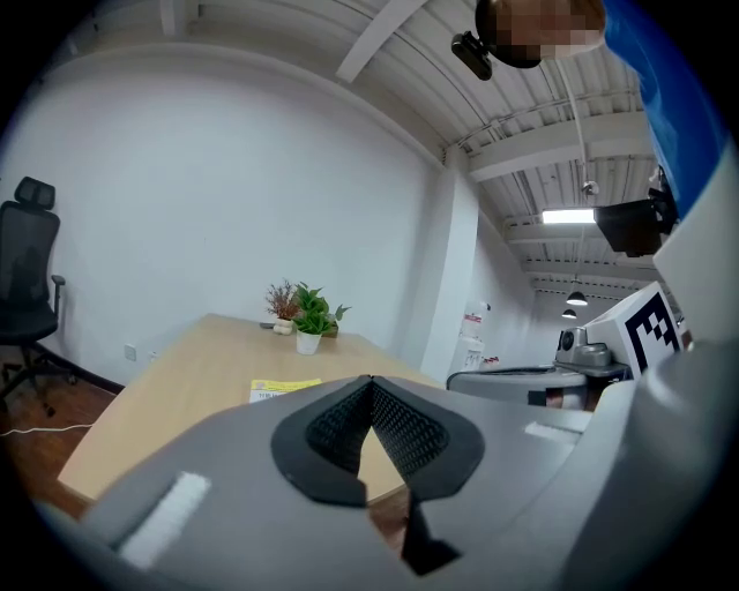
Question: Need depth of the spot at x=282, y=388 from the camera.
Answer: The estimated depth of the spot at x=282, y=388 from the camera is 0.38 metres.

Question: Estimate depth: the spot at pixel x=445, y=203.
Answer: The scene depth at the spot at pixel x=445, y=203 is 1.56 metres.

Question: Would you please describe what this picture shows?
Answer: A gripper is held in front of a wooden table with potted plants on it, in a white-walled room with an office chair on the left and exposed ceiling beams above.

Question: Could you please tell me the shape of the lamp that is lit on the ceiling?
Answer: The lit lamp is a long, narrow rectangle.

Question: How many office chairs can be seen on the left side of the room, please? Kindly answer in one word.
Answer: One

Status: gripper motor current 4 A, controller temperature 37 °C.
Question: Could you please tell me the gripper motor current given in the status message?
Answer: It is 4 A.

Question: The spot at pixel x=416, y=300 farther than the spot at pixel x=394, y=431 by?
Answer: Subtracting the depth of the spot at pixel x=394, y=431 from that of the spot at pixel x=416, y=300 gives 1.53 metres.

